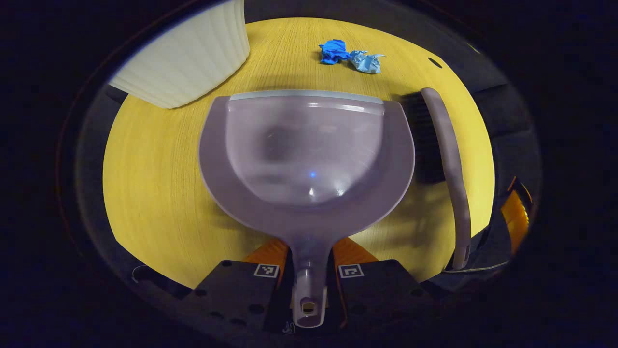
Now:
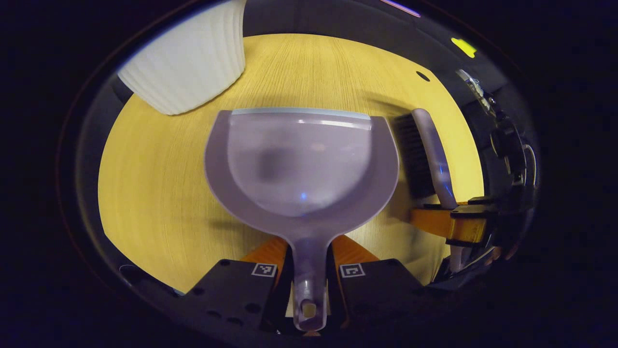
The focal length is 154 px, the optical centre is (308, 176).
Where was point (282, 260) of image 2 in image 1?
on the gripper
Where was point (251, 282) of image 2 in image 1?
on the gripper
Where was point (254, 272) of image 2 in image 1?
on the gripper
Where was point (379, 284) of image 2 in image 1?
on the gripper
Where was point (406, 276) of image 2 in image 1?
on the gripper
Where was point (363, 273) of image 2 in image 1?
on the gripper
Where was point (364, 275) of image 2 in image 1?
on the gripper
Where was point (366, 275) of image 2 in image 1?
on the gripper
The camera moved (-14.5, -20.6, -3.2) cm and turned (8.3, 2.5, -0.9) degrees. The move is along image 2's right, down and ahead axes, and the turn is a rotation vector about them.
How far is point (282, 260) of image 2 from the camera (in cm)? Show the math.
Match in image 1: it moves with the camera, so can't triangulate
Depth ≈ 8.6 cm
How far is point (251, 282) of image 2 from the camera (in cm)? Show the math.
Match in image 1: it moves with the camera, so can't triangulate
Depth ≈ 5.6 cm
